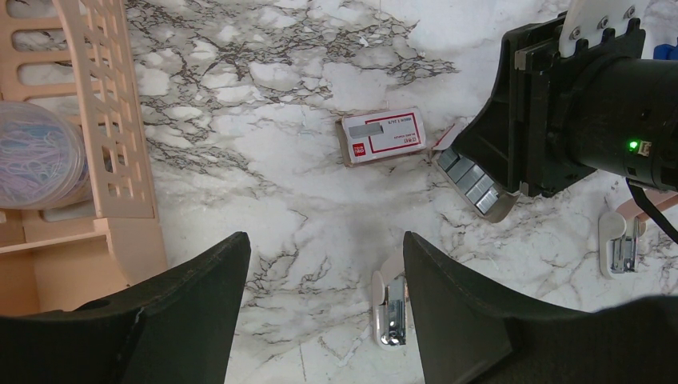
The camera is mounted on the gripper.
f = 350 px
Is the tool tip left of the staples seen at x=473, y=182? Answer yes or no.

yes

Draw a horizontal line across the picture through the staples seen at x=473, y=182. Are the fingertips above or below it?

below

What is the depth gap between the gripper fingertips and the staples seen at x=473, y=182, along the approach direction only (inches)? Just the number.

4.8

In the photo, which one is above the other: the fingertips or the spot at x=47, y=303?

the fingertips

